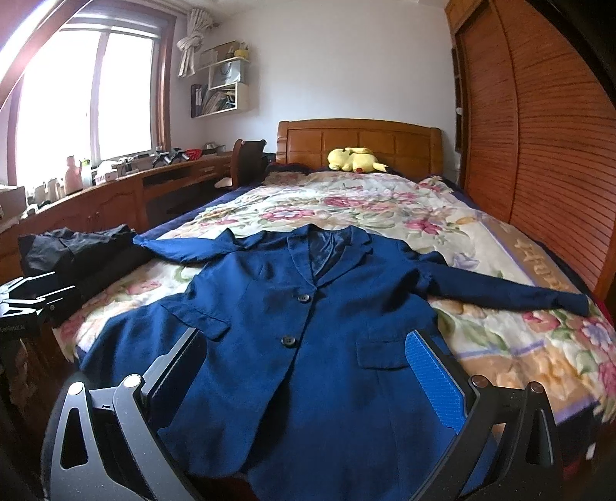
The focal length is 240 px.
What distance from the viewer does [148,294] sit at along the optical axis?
410mm

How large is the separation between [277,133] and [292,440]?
7.470ft

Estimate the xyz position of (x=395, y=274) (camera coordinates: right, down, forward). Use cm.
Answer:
(16.8, 2.0, 43.1)

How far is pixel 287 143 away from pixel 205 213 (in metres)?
1.304

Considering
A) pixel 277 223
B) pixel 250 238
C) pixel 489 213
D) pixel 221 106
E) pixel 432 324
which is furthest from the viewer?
pixel 221 106

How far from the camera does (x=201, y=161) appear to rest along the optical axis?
161.1cm

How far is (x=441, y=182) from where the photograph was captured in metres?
1.468

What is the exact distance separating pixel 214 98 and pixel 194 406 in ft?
7.916

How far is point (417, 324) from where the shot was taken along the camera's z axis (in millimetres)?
314

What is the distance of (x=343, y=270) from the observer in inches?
19.00

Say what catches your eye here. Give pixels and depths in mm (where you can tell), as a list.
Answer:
- wooden headboard (358,141): 1772 mm
- blue blazer (308,328): 335 mm
- yellow plush toy (354,160): 1662 mm
- floral blanket (385,208)
- slatted wooden wardrobe (539,135)
- wooden worktop (142,174): 1080 mm

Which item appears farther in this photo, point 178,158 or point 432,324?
point 178,158

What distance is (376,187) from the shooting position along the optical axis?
145.8cm

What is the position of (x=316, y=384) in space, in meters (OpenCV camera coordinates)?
(0.010, 0.134, 0.238)

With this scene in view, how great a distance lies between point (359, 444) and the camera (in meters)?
0.167

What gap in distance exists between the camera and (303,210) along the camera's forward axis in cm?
96.3

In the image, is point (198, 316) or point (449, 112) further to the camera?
point (449, 112)

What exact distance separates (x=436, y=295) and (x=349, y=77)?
2.047m
